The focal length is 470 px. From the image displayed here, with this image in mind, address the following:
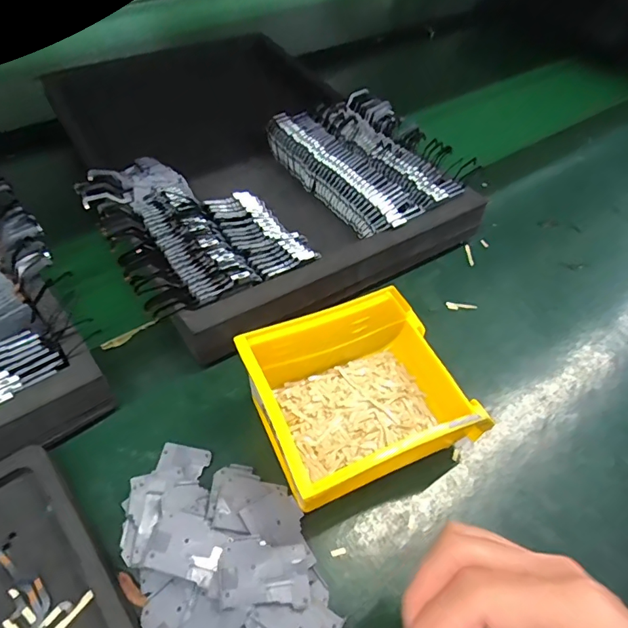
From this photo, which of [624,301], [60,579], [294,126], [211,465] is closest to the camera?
[60,579]

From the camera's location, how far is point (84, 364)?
0.305 meters

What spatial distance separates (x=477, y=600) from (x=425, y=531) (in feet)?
0.456

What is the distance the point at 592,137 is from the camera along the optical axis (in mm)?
541

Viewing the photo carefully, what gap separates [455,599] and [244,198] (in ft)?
1.084

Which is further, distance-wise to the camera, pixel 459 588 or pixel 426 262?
pixel 426 262

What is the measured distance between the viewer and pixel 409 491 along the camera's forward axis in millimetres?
314

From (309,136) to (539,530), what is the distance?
39.3 centimetres

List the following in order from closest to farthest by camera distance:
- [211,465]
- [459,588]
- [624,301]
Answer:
[459,588] → [211,465] → [624,301]

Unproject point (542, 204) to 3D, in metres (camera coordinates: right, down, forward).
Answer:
(0.242, -0.116, 0.493)

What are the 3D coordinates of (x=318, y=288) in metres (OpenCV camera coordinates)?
(0.003, -0.021, 0.376)

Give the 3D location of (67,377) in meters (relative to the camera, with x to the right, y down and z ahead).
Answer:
(-0.158, 0.041, 0.298)

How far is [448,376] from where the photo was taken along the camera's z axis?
0.331m

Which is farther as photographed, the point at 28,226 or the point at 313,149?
the point at 313,149

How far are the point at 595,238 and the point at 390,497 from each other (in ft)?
1.126

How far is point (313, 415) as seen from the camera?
0.331 metres

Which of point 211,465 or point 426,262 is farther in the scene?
point 426,262

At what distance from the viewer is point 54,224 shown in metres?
0.540

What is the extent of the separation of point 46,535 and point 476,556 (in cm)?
23.5

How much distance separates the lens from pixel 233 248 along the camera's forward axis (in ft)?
1.198

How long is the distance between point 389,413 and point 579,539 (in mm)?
144

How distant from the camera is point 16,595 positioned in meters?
0.249

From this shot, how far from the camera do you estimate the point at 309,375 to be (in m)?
0.353
